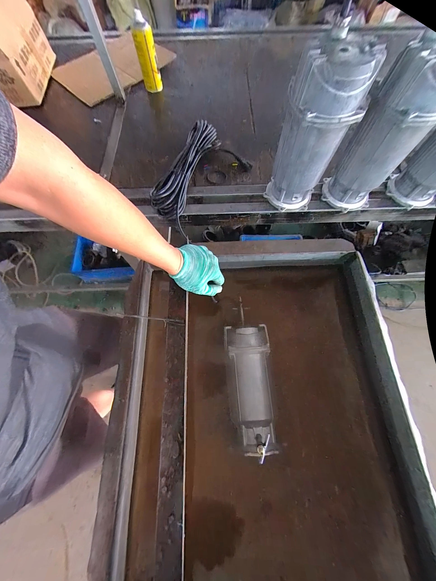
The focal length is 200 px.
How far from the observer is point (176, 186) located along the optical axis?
1.868 ft

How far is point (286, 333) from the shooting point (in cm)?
57.8

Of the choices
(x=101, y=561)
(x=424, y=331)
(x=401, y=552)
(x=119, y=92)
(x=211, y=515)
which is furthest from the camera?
(x=424, y=331)

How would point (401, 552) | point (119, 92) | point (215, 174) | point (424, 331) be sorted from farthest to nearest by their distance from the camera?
point (424, 331), point (119, 92), point (215, 174), point (401, 552)

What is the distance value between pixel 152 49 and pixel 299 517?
141.6 centimetres

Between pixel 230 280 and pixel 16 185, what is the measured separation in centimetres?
51.9

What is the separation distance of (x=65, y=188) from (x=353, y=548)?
0.774 metres

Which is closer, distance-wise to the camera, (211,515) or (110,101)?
(211,515)

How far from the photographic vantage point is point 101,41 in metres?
0.661

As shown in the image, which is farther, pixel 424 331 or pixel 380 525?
pixel 424 331

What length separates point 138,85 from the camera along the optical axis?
842mm

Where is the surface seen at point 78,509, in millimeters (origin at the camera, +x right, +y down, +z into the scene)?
(-704, 1106, 1036)

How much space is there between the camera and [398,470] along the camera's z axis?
0.406 meters

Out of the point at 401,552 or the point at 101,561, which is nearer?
the point at 101,561

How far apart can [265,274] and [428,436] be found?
4.613ft

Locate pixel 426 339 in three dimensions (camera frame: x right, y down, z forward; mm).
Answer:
(1258, 299, 1239)

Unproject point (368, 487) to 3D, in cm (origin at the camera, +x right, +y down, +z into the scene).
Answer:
(31.6, 41.3, 42.9)

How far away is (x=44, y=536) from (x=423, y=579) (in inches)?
62.52

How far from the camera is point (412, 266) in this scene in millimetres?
1256

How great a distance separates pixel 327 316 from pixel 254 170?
1.628 feet

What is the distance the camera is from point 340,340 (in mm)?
519

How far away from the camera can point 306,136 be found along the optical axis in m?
0.400

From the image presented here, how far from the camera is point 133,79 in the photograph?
0.879m
